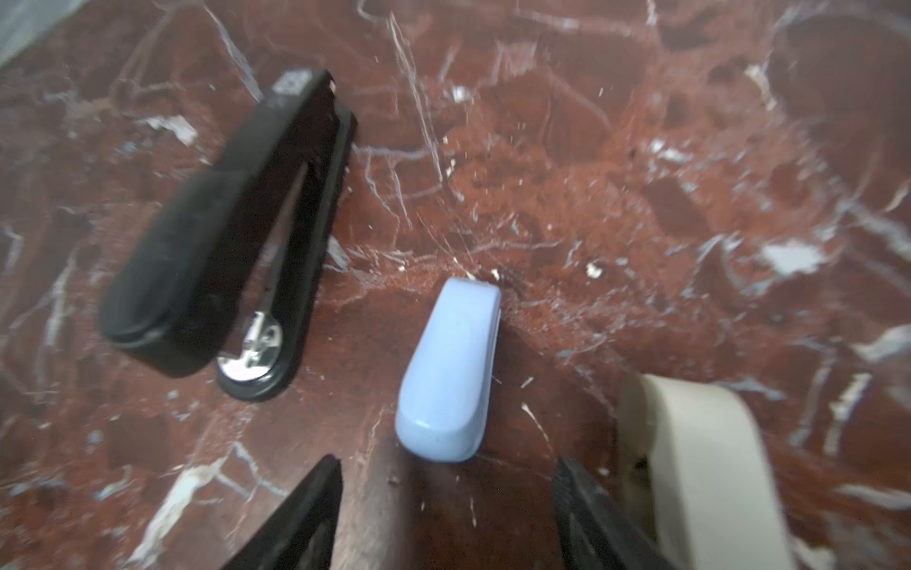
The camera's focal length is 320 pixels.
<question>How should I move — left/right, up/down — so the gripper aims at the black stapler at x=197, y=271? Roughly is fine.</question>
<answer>left: 3 in / up: 2 in</answer>
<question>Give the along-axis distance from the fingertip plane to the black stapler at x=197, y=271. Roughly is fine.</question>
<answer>approximately 1 in</answer>
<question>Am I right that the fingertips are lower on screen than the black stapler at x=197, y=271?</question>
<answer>yes</answer>
